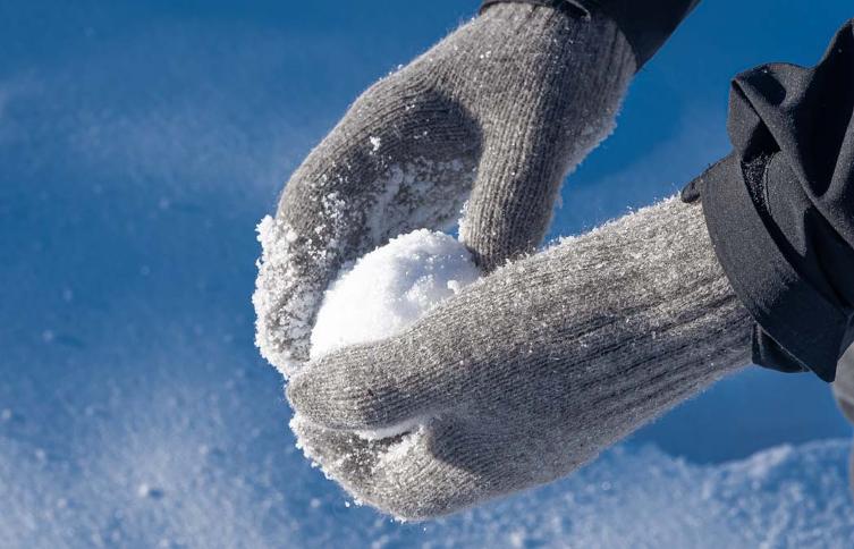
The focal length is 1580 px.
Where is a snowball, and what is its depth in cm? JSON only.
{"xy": [391, 289], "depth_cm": 77.9}
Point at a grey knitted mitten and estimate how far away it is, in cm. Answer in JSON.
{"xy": [526, 366], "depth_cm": 69.6}
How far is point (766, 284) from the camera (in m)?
0.648
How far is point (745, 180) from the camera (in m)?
0.658
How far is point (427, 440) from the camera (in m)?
0.760
